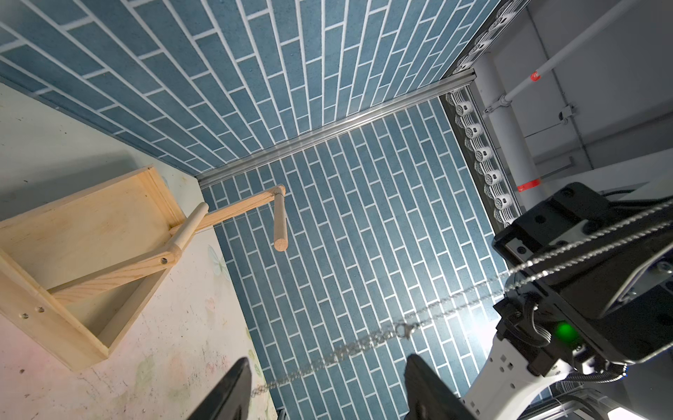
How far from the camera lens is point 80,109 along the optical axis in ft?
1.231

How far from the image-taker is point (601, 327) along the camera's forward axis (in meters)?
0.150

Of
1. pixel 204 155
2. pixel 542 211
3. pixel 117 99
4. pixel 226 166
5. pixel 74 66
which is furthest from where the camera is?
pixel 226 166

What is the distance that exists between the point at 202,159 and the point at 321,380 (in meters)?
0.720

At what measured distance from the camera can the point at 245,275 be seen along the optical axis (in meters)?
0.757

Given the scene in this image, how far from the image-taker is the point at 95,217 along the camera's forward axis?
331 mm

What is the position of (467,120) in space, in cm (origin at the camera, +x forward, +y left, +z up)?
(77.1, -45.2, 32.0)

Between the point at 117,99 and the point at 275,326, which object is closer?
the point at 117,99

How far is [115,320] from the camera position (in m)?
0.299

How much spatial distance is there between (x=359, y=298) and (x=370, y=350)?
6.21 inches

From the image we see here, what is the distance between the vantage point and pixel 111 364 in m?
0.289

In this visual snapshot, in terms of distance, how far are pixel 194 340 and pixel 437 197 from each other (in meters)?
0.736

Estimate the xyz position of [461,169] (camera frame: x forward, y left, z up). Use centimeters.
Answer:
(75.8, -42.7, 16.8)

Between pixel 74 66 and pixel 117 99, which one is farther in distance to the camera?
pixel 117 99

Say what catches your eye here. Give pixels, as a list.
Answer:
- necklace [364,345]

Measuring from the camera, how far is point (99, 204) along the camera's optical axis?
34.2 cm

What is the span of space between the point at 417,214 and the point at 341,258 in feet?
0.915

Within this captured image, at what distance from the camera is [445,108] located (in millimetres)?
770
